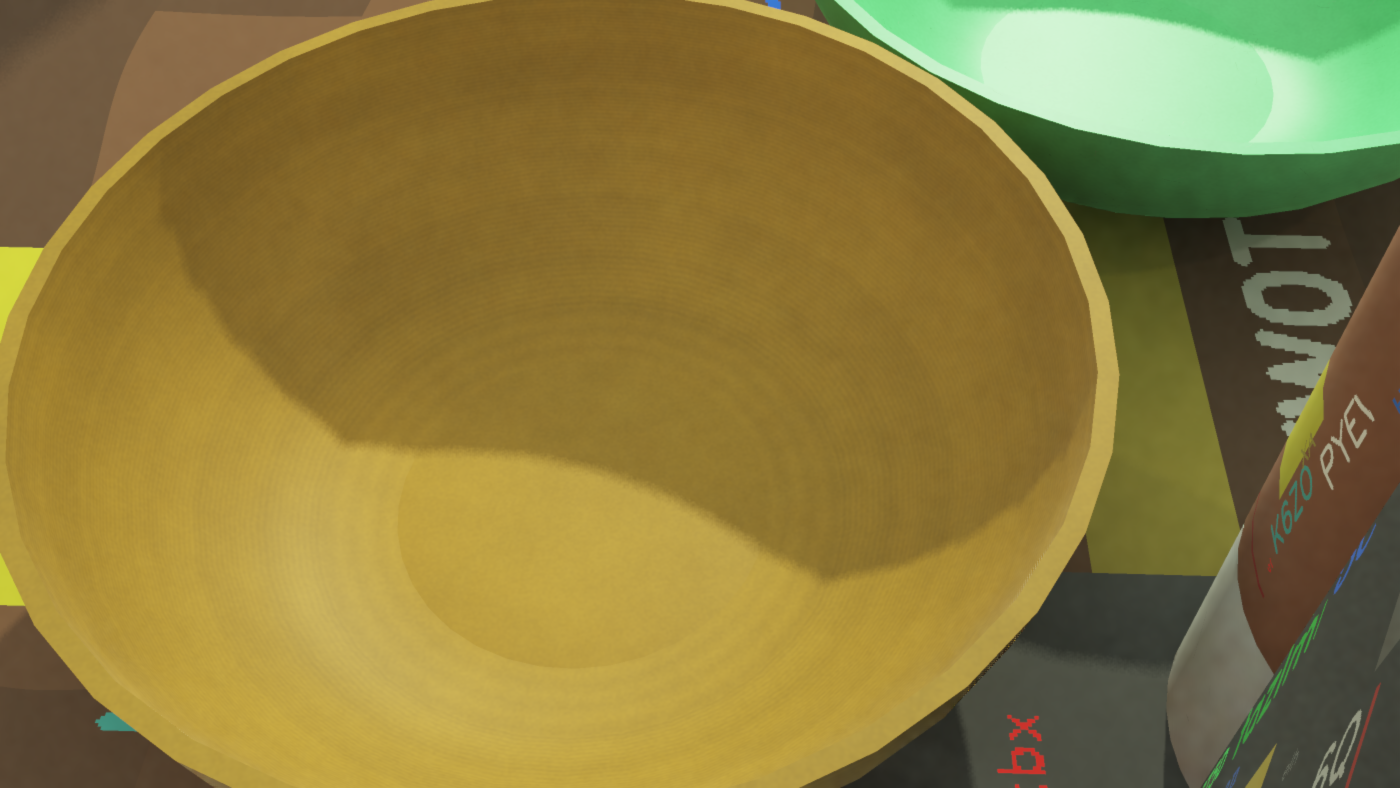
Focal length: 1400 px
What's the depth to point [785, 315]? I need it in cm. around 26.6 cm
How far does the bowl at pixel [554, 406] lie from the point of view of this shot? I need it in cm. around 26.2 cm
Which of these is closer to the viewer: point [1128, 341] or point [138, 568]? point [138, 568]
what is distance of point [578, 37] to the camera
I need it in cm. around 26.4 cm
